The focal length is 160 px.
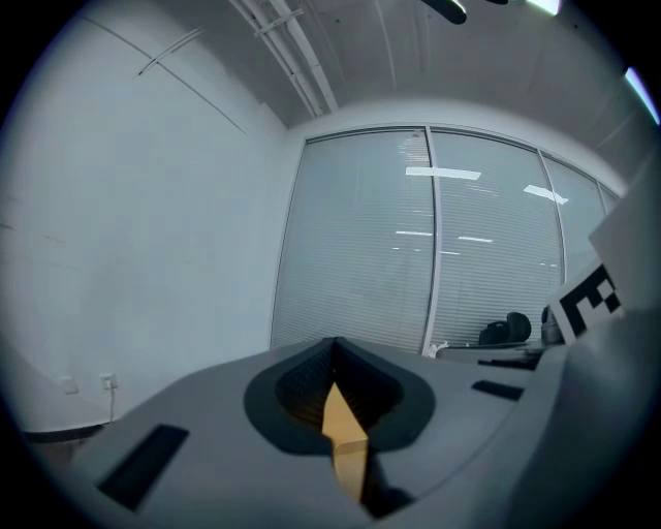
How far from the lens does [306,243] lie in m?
1.050

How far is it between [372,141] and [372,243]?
82.9 centimetres

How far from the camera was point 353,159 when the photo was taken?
1.016 meters

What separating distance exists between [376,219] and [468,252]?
0.582 metres

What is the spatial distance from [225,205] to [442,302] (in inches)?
55.77

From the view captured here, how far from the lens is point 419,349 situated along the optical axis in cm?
75.2

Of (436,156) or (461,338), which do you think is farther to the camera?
(436,156)

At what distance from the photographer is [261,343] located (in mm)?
1029

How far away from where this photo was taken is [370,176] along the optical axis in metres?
0.963

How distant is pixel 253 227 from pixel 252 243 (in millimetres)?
115

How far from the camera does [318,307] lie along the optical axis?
38.19 inches

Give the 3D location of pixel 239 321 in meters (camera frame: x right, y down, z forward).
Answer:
(-0.645, 0.397, 0.957)

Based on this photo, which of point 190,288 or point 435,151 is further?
point 435,151

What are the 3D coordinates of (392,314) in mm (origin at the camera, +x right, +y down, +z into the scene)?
(348, 283, 831)

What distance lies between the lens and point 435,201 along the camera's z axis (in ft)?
2.652

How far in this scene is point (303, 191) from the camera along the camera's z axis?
111.2 cm

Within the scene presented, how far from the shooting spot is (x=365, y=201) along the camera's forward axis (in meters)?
0.955

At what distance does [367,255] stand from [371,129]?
3.378 feet

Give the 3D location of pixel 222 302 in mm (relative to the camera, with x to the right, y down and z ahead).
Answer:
(-692, 237, 856)

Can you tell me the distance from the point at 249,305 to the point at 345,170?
119.5cm

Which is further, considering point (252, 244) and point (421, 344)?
point (252, 244)
